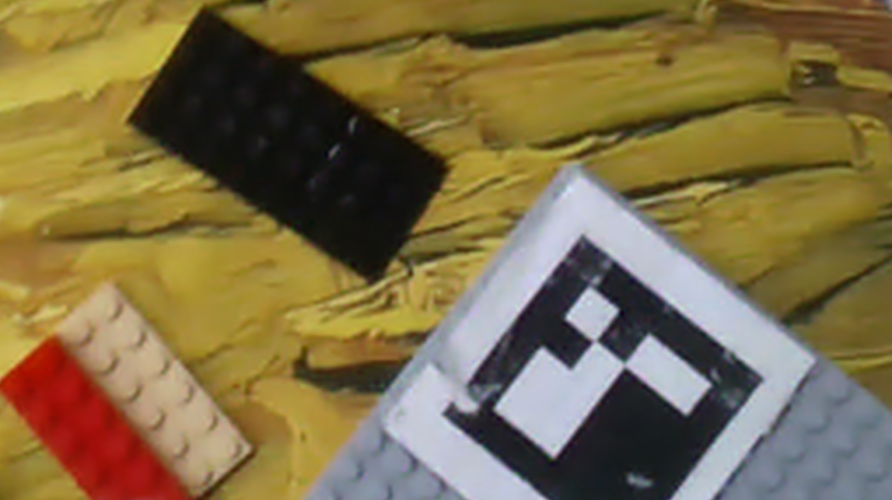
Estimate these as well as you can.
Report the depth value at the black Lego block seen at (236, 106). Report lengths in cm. Looks like 34.0 centimeters.
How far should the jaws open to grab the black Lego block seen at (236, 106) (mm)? 29 millimeters wide.
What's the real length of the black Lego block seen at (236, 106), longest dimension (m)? Roughly 0.063 meters at its longest.
